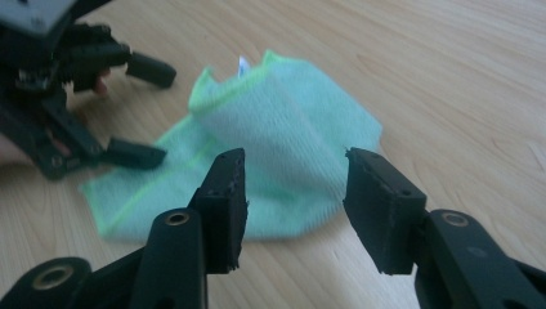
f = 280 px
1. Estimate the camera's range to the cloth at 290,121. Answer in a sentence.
It's about 7.1 inches away.
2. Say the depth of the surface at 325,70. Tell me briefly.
9.9 inches, roughly.
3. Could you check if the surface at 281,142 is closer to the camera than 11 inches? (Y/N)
Y
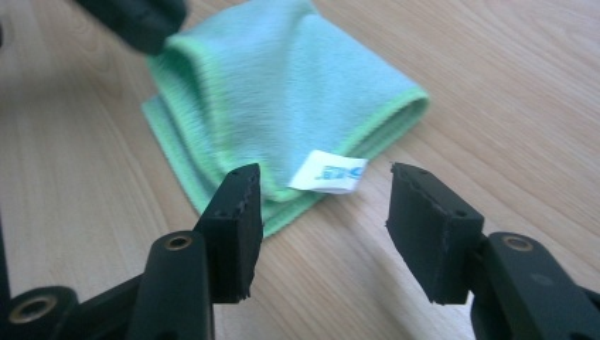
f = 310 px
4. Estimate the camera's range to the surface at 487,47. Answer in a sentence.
It's about 7.2 inches away.
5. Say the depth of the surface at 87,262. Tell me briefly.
6.5 inches, roughly.
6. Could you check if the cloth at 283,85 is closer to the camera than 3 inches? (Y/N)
N
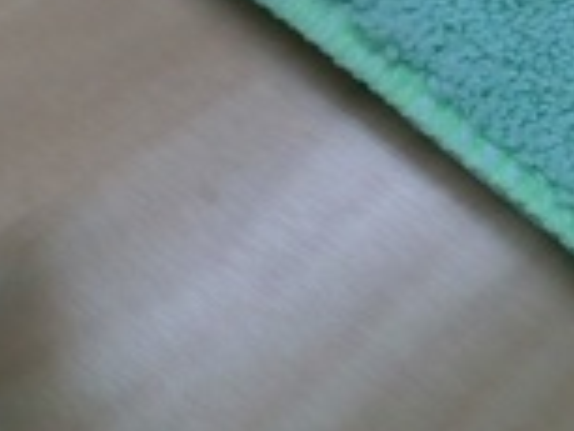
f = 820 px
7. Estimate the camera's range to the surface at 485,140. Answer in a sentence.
It's about 4.2 inches away.
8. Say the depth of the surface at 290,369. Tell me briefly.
3.9 inches, roughly.
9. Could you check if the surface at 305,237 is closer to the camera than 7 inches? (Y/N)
Y
